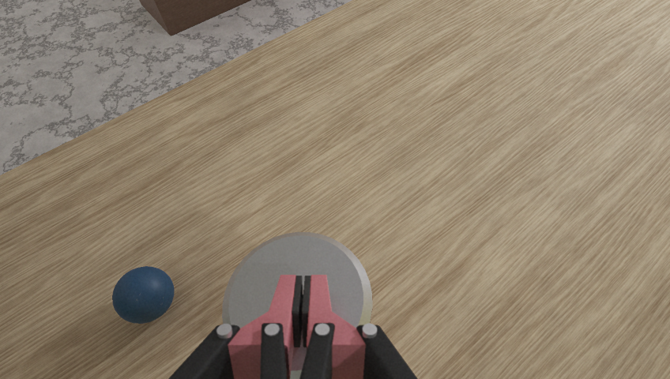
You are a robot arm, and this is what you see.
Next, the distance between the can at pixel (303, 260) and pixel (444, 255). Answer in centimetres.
about 16.4 centimeters

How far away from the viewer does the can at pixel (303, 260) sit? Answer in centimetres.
about 16.9 centimeters

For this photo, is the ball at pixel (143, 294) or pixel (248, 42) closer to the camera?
the ball at pixel (143, 294)

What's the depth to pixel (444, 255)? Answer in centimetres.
about 29.7 centimeters

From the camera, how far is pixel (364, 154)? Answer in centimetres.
about 35.5 centimeters

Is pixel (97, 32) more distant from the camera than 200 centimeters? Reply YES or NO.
NO

